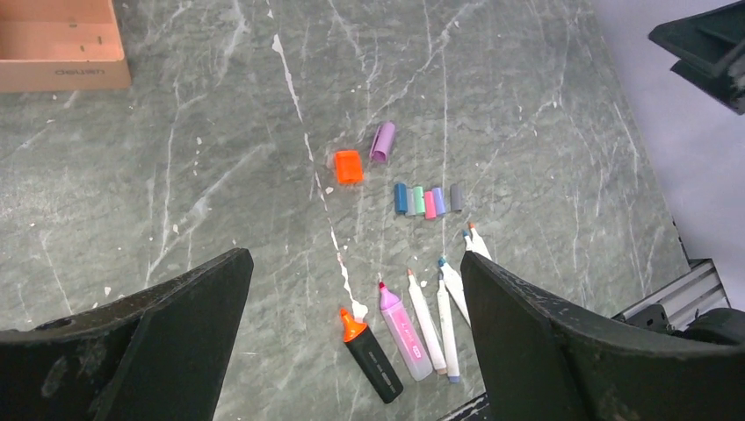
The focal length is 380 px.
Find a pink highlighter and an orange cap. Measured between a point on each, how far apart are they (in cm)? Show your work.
Pink highlighter: pixel (392, 304), depth ≈ 37.5 cm
Orange cap: pixel (350, 174), depth ≈ 38.7 cm
Gap in the image plane ≈ 13.6 cm
Depth gap = 38.7 − 37.5 = 1.2 cm
Total distance = √(gap in the image plane² + depth gap²) = √(13.6² + 1.2²) = 13.7 cm
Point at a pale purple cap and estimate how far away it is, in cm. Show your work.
Pixel: (386, 131)
Edges: (377, 160), (389, 122)
Size in pixels = √((389 − 377)² + (160 − 122)²) = 40 px
True size ≈ 4.4 cm
Distance = focal length × true size / size in pixels = 380 × 4.4 / 40 = 41.8 cm
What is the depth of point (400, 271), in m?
0.401
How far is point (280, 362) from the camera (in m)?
0.332
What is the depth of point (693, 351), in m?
0.043
